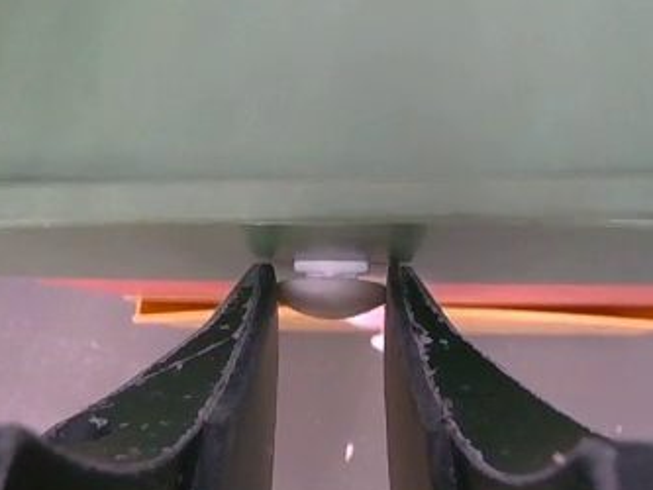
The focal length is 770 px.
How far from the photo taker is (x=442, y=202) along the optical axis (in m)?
0.11

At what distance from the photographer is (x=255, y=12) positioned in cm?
12.5

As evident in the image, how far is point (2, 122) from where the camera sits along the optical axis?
12.9cm

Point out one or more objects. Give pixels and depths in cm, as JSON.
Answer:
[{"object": "small grey knob", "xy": [332, 291], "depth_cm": 13.3}, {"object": "green top drawer", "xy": [512, 253], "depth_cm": 13.3}]

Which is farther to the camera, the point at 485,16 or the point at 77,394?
the point at 77,394

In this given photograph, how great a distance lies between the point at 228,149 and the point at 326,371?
4.3 cm

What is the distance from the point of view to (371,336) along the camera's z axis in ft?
0.35

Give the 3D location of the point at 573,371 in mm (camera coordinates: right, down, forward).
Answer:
(100, 51, 312)

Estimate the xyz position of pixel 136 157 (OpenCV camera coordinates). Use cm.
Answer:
(-3.1, -1.4, 12.4)

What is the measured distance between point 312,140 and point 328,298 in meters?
0.03

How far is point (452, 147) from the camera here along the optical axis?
4.58 inches

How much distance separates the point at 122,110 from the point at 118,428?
2.55 inches

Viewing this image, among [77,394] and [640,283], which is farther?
[77,394]

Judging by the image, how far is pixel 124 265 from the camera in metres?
0.16

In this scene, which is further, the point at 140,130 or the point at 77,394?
the point at 77,394

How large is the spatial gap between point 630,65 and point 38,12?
0.10m

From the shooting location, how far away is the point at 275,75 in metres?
0.12

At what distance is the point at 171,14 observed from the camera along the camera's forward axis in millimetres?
128
